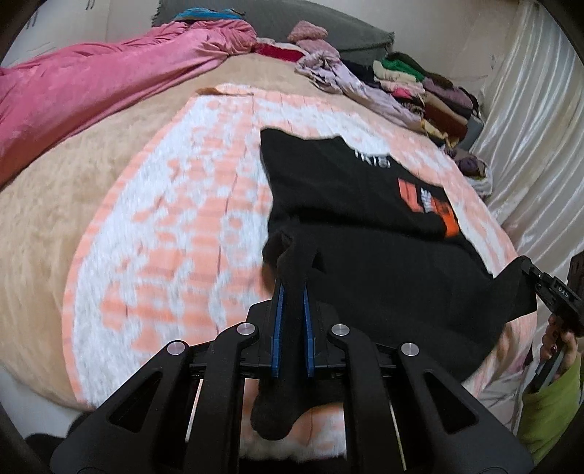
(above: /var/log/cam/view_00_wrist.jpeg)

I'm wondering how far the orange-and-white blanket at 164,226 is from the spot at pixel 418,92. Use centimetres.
195.5
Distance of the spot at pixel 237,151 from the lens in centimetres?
30.9
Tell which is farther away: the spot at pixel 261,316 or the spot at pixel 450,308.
spot at pixel 450,308
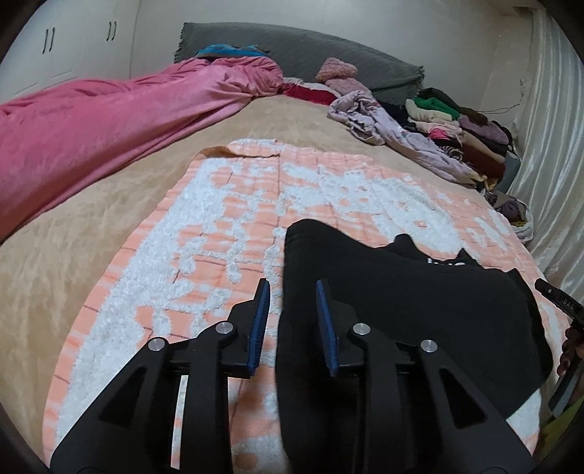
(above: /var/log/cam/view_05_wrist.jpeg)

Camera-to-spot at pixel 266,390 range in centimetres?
12.7
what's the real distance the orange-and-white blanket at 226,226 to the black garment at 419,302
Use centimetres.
21.3
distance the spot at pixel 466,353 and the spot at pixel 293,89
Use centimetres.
162.0
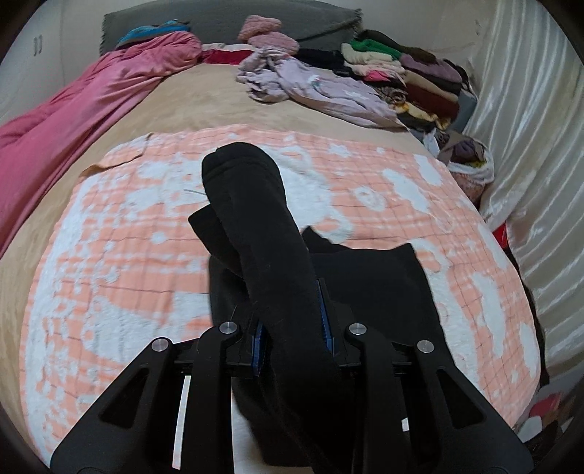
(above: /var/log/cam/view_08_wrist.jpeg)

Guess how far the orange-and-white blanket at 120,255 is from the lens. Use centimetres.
23.5
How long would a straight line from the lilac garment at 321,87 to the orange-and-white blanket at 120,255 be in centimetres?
84.4
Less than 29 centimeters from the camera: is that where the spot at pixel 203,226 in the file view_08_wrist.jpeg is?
Yes.
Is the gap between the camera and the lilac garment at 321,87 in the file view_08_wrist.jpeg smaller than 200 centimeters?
Yes.
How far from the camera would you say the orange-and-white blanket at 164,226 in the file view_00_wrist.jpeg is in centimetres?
19.8
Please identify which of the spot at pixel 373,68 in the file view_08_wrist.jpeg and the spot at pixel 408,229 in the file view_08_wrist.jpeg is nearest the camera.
spot at pixel 408,229 in the file view_08_wrist.jpeg
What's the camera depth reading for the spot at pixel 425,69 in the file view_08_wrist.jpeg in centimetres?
109.2
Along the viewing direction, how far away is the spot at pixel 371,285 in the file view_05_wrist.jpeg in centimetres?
17.7
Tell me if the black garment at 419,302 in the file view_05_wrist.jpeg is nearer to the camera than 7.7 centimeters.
No.
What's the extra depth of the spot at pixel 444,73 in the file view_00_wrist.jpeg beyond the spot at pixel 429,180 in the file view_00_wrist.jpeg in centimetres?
107.2
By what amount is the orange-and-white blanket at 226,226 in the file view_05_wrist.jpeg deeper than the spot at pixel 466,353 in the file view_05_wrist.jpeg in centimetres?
10.6
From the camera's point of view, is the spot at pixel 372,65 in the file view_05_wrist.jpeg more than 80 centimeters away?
Yes.
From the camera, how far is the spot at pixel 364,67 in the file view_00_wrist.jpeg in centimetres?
147.1
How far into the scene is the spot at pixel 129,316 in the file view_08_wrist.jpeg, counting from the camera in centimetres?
19.3
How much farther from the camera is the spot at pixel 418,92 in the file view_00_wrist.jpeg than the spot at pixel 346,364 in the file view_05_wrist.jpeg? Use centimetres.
126.9
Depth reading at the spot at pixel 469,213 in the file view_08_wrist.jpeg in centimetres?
44.9
